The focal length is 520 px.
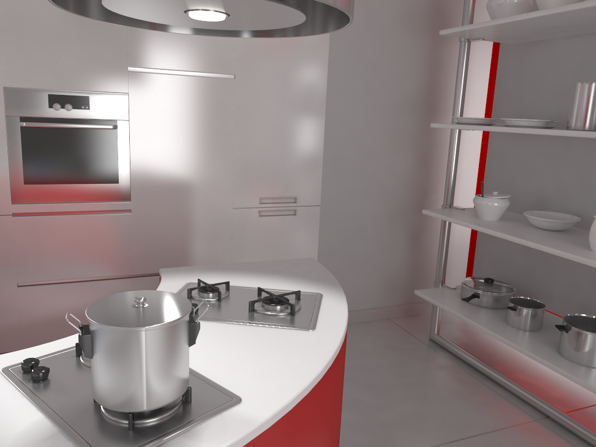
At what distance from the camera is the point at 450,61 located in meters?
3.59

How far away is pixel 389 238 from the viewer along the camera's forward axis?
12.1ft

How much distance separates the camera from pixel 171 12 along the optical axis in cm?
115

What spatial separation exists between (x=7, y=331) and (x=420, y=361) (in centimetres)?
238

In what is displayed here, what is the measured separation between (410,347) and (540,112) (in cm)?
164

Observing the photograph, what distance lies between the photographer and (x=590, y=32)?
260 centimetres

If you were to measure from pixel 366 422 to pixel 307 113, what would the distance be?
6.03 ft

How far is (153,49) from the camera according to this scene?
111 inches

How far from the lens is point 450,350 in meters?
3.27

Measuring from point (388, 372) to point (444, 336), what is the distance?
73 centimetres

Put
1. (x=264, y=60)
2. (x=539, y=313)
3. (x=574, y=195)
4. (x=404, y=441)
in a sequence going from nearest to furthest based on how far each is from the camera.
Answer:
(x=404, y=441) → (x=539, y=313) → (x=574, y=195) → (x=264, y=60)

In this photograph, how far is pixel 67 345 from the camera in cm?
124

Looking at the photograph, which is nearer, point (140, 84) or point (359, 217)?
point (140, 84)

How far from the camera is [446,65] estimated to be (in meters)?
3.58

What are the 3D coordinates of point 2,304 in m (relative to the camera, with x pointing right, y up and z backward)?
(-1.60, -0.44, -2.79)

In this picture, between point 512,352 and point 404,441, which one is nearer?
point 404,441

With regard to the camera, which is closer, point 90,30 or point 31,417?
point 31,417

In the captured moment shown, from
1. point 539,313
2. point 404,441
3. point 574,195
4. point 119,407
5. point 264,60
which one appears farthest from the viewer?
point 264,60

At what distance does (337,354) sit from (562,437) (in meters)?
1.78

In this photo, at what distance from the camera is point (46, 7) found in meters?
2.59

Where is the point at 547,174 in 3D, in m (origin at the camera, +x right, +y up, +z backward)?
(1.43, 0.28, -2.96)

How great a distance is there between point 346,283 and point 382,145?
984 mm

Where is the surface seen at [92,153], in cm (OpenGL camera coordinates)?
(-112, 38, -281)
